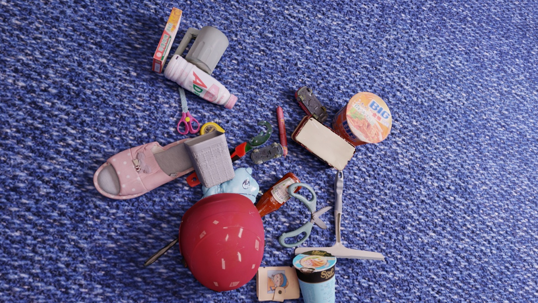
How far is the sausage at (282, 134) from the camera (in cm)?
109.2
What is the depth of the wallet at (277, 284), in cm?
99.4
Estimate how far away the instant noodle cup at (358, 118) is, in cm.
112.8
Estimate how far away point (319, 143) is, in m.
1.04
